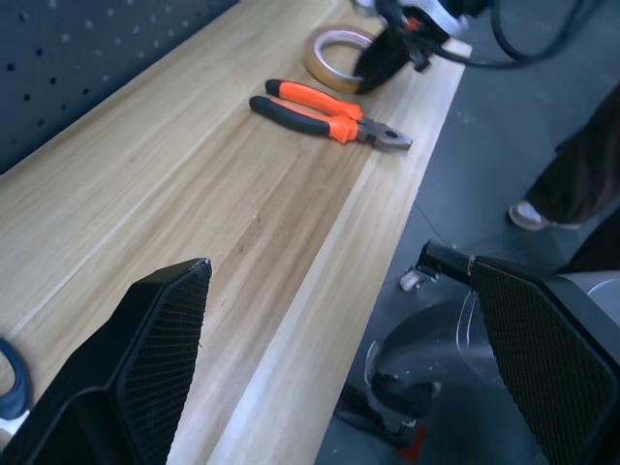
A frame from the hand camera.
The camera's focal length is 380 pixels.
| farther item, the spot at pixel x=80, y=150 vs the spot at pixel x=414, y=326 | The spot at pixel x=414, y=326. |
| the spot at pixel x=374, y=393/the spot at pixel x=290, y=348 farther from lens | The spot at pixel x=374, y=393. |
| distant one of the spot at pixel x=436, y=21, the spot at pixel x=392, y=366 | The spot at pixel x=392, y=366. |
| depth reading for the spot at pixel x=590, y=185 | 1.06 m. |
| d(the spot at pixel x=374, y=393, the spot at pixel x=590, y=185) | 0.93 m. |
